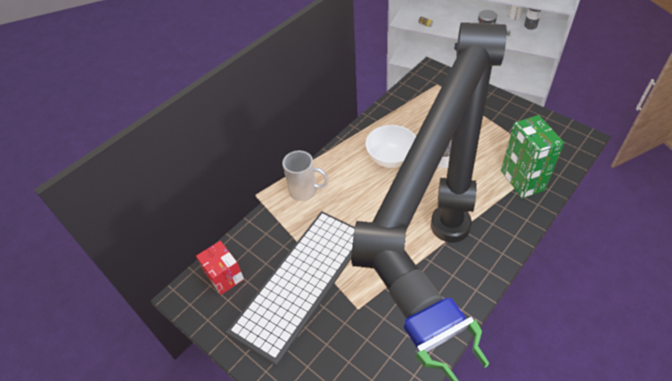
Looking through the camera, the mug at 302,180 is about 47.8 inches away.
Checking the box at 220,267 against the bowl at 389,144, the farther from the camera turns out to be the bowl.
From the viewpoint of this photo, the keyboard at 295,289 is 43.4 inches away.
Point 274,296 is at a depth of 43.1 inches.
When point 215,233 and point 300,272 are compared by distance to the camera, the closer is point 300,272.
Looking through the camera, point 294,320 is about 41.6 inches away.
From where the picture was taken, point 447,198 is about 42.2 inches away.
